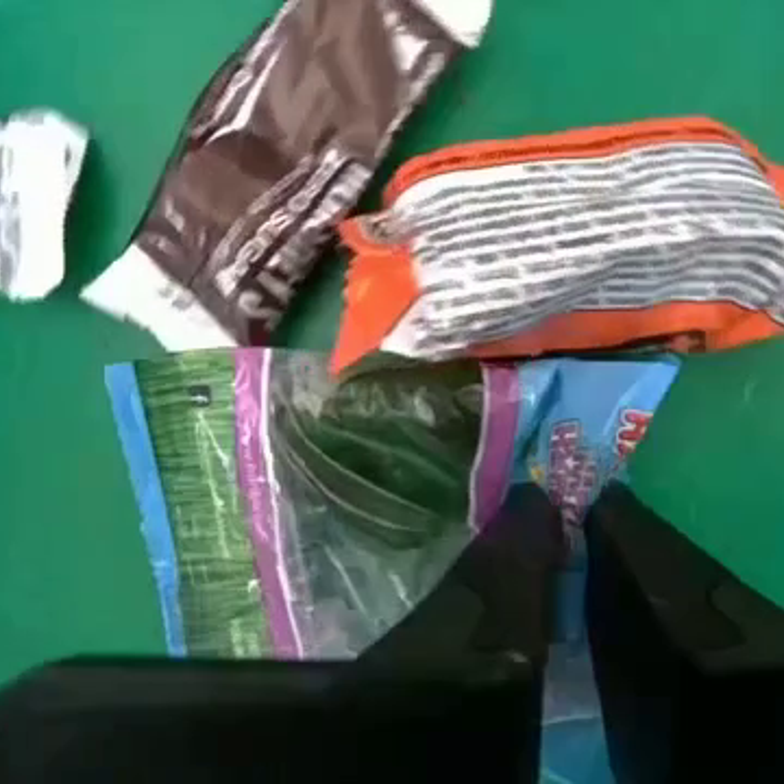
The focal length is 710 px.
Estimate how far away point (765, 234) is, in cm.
8.2
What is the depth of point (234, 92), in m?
0.102
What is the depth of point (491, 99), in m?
0.110
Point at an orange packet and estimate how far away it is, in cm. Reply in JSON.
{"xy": [619, 236], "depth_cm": 8.3}
